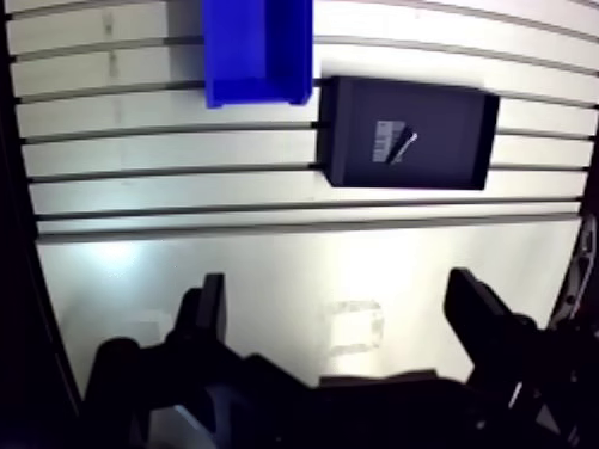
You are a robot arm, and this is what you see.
Question: Calculate the distance from the tray at pixel column 457, row 161 to the point at column 203, row 276.
Answer: 0.355 meters

Question: Looking from the camera, how much further away is the bolt at pixel column 407, row 143 than the point at column 304, row 90?
Answer: 0.096 meters

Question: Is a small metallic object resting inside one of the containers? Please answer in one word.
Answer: Yes

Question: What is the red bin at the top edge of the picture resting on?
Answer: The bin is blue, not red; it rests on a pale, grooved surface.

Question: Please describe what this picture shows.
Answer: The picture shows a blue bin and a black tray holding a small metallic object on a pale, grooved surface, with dark gripper fingers in the foreground.

